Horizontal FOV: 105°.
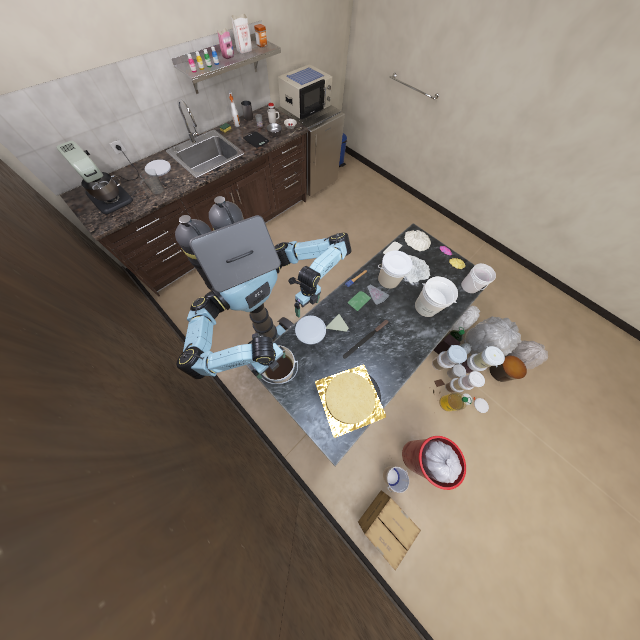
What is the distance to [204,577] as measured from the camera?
0.47 m

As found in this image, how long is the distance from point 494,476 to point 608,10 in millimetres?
3478

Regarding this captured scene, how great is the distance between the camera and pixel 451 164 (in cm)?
292.3

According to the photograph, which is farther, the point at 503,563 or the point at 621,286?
the point at 621,286

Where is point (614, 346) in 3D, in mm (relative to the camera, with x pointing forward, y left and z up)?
(2641, -3182, -286)

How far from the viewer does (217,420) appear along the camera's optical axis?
1.38 meters

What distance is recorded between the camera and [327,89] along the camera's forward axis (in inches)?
104.57

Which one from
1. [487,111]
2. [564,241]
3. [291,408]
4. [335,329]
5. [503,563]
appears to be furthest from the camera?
[564,241]

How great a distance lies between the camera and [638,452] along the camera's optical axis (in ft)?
7.23

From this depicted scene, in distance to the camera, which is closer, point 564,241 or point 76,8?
point 76,8

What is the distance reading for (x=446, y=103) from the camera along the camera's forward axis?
2591 millimetres

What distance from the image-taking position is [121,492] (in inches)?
17.93

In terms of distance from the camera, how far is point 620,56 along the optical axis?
67.92 inches

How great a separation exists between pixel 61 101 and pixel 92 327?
1.97m

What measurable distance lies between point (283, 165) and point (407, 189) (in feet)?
6.18

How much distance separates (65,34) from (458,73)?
3118mm

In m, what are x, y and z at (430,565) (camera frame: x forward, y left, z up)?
(1.812, -0.819, -1.820)

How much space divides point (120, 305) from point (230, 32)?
246.7cm

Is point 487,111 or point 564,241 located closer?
point 487,111

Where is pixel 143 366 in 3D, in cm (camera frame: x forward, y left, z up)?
(103.1, 74.5, -19.6)

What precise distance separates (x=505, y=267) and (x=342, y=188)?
2.39 m

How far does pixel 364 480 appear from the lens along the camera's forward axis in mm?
2020

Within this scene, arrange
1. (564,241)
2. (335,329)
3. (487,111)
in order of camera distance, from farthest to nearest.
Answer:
(564,241), (487,111), (335,329)
